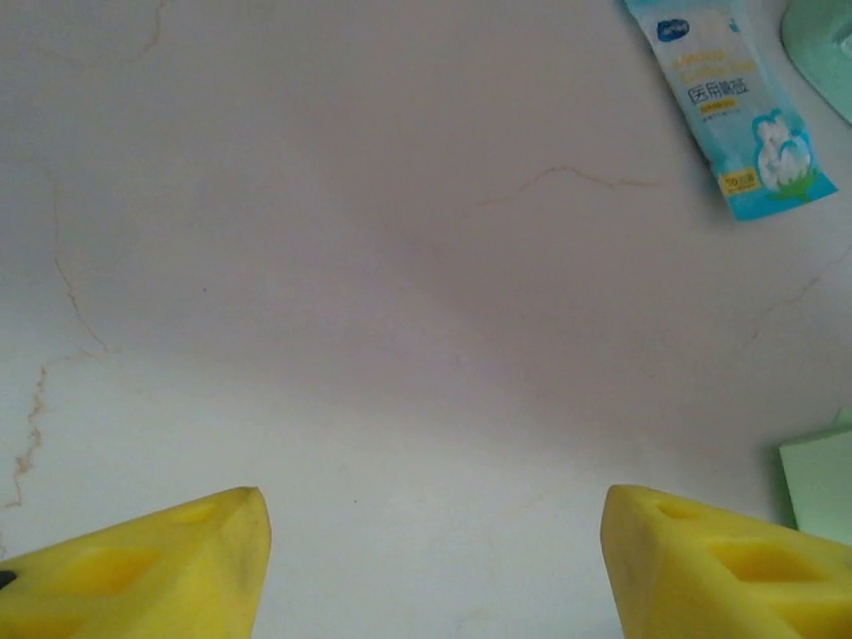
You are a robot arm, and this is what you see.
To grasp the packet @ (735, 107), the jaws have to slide right.
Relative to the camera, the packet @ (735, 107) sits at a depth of 12.7 inches.
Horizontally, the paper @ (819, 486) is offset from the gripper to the right.
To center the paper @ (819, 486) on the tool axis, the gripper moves 9.0 inches to the right and 5.9 inches down.
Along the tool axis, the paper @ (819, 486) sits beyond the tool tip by 6.5 inches.
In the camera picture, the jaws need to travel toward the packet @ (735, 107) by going up.
